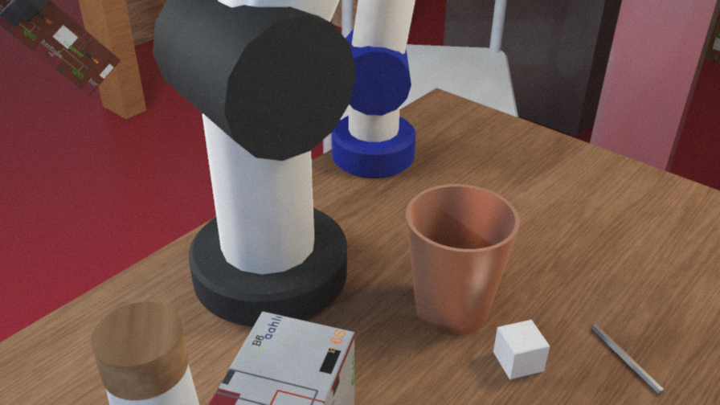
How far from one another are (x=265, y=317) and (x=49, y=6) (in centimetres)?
39.9

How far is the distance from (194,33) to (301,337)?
0.684 feet

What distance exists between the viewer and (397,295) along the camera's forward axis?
23.34 inches

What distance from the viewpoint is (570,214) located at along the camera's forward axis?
68.7 centimetres

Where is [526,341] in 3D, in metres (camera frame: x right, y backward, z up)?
(0.120, -0.513, -0.101)

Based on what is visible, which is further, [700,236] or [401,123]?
[401,123]

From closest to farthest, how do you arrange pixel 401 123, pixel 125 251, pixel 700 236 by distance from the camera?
1. pixel 700 236
2. pixel 401 123
3. pixel 125 251

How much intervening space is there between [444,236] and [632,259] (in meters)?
0.184

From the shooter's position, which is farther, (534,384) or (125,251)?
(125,251)

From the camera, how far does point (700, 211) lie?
691mm

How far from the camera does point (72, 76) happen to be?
690mm

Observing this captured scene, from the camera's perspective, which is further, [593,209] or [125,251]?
[125,251]

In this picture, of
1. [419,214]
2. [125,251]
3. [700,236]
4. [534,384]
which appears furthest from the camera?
[125,251]

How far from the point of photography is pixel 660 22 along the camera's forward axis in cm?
144.5

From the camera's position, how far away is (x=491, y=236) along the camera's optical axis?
560 mm

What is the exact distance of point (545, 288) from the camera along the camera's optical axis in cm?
60.1

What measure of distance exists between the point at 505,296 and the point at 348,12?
52.25 inches

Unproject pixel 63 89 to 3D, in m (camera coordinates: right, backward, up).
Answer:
(-1.099, -2.640, 0.419)

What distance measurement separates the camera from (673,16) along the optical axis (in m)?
1.422

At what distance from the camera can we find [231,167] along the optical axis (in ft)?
1.663

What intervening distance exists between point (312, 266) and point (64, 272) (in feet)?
4.714

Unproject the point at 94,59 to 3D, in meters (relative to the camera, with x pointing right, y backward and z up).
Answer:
(-0.259, -0.695, 0.140)

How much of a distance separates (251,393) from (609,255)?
37.0cm
